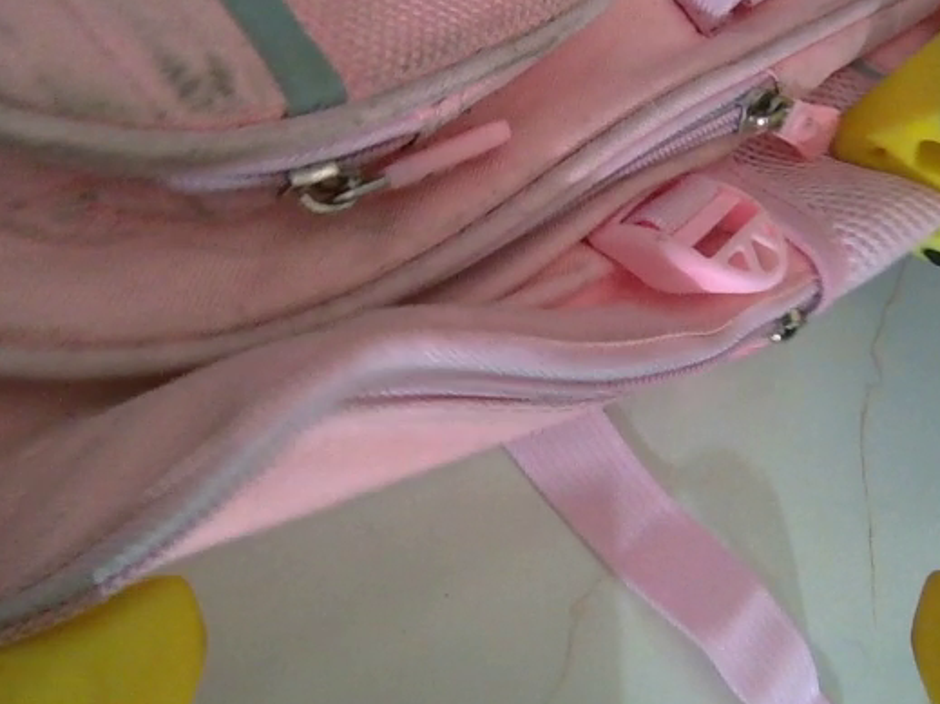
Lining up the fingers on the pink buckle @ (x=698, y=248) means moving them 29 mm right and 28 mm up.
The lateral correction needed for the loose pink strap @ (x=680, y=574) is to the right.
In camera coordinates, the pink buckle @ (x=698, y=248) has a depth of 143 mm.
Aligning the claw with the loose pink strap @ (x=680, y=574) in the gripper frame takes 32 mm right and 57 mm down.
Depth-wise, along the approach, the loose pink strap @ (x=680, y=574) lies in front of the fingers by 67 mm.
